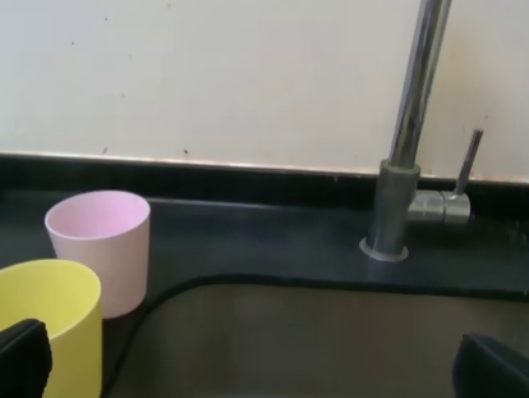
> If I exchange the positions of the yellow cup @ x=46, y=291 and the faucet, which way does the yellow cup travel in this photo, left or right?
right
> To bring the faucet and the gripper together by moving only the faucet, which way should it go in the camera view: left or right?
left
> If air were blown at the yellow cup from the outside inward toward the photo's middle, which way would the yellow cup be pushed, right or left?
right
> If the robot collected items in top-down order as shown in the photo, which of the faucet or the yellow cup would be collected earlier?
the faucet
